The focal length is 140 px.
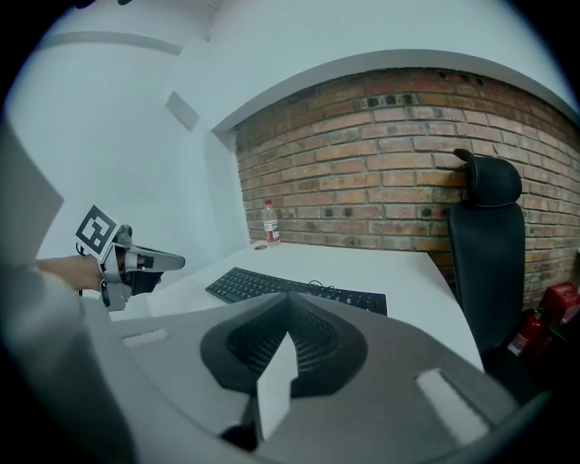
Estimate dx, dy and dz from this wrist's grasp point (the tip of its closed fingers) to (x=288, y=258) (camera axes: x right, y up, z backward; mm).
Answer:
(3, -66, -413)

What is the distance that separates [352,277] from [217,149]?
33.58 inches

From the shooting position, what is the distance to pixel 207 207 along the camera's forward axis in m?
0.653

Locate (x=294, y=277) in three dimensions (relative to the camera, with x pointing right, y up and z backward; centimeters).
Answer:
(1.3, -14.8, -39.1)

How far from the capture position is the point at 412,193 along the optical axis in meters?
0.368

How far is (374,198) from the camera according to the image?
440mm

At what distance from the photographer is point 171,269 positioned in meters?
0.176

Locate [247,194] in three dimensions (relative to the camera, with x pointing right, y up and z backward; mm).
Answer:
(-238, 190, -755)

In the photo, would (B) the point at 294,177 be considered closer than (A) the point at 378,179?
No

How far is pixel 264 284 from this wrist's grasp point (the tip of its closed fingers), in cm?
25.7

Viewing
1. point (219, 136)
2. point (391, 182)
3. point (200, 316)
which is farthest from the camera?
point (219, 136)

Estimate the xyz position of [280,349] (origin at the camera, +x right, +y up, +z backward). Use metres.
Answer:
(-0.015, -0.201, -0.183)

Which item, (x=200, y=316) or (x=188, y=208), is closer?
(x=200, y=316)

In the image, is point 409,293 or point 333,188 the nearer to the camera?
point 409,293

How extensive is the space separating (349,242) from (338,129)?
444 millimetres

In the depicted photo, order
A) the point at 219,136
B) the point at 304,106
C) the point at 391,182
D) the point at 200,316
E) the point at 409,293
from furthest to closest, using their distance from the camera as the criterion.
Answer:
the point at 219,136
the point at 304,106
the point at 391,182
the point at 409,293
the point at 200,316

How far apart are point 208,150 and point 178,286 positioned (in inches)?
25.64

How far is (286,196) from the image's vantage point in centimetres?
62.7

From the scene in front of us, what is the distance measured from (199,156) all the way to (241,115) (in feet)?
0.978

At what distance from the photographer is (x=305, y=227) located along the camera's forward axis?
24.27 inches

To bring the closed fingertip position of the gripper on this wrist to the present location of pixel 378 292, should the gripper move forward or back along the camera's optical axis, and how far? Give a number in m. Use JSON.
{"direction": "forward", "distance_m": 0.165}

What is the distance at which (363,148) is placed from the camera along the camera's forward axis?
41.5 centimetres

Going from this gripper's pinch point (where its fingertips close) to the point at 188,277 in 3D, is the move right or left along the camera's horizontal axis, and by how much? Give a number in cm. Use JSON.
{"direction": "left", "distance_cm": 37.8}

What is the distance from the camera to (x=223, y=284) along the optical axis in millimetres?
358

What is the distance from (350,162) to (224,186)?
2.070ft

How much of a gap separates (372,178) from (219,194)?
716 millimetres

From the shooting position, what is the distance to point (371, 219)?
464 mm
